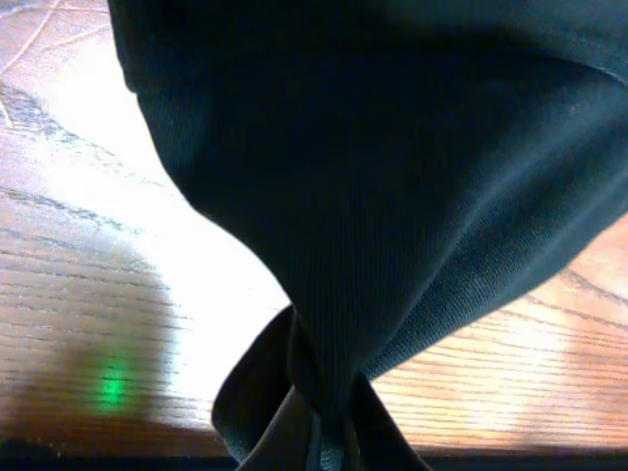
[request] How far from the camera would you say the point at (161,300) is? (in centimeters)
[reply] 16.2 centimeters.
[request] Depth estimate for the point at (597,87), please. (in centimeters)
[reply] 14.3 centimeters.
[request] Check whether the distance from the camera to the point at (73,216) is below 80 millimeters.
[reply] Nope.
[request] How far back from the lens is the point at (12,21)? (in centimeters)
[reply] 10.9 centimeters.
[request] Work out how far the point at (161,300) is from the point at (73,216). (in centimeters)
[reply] 4.3 centimeters.
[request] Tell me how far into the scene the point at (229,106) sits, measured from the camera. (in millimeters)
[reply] 129 millimeters.
